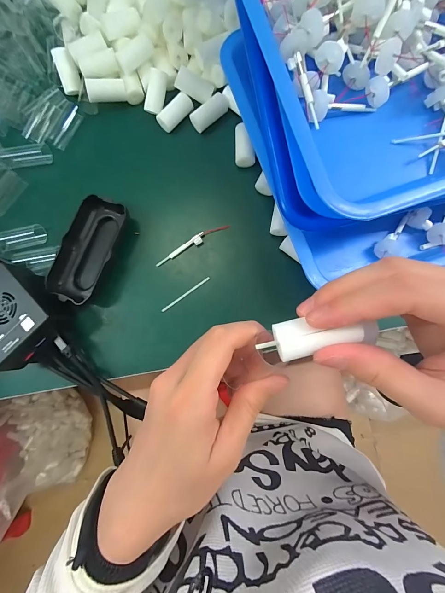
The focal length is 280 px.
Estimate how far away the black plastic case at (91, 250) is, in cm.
29.6
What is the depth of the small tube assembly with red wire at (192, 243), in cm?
29.8
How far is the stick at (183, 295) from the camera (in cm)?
29.4
